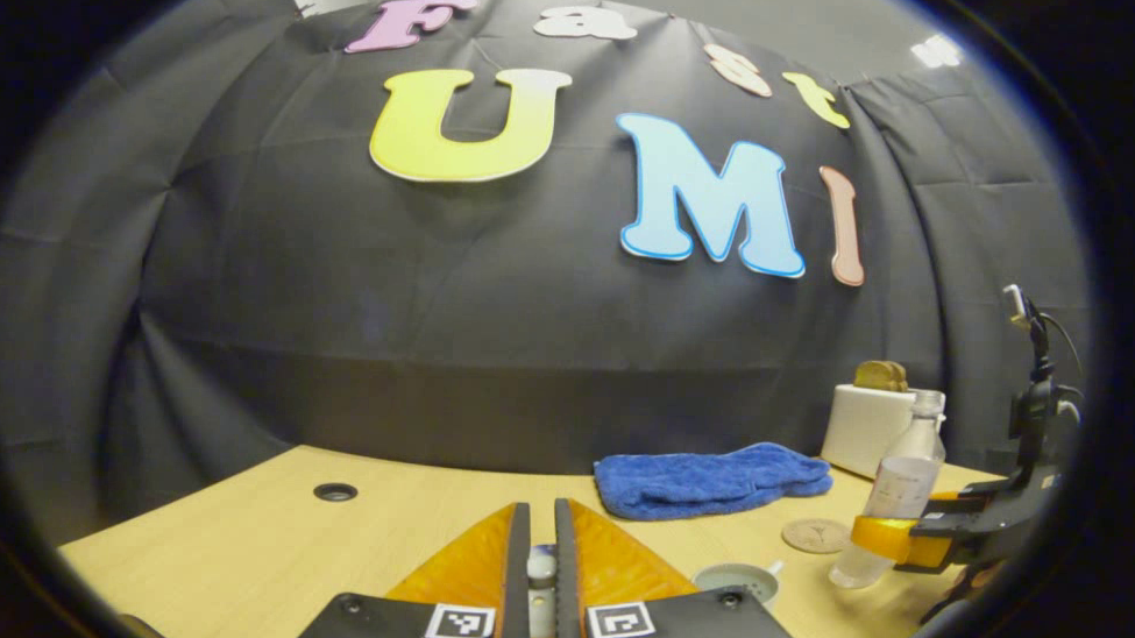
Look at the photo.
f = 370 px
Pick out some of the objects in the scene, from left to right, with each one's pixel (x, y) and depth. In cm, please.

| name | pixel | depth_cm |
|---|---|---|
| yellow letter U | [406, 140] | 50.6 |
| blue towel | [659, 487] | 41.3 |
| blue letter M | [671, 168] | 55.1 |

